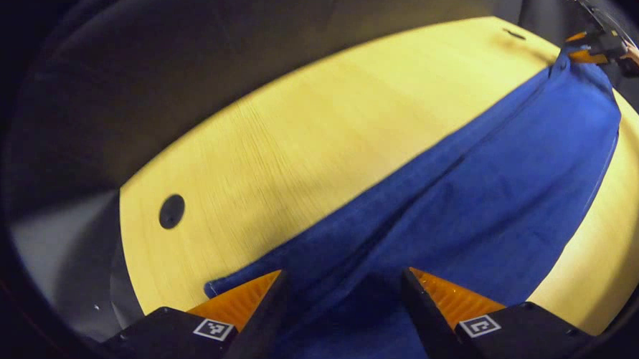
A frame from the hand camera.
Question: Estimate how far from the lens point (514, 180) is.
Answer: 170 mm

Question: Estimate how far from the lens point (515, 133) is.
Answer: 193 mm

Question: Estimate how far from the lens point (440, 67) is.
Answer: 275 mm

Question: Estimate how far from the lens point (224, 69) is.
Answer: 249 mm

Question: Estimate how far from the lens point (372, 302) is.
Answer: 157 mm

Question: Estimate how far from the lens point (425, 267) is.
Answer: 161 mm

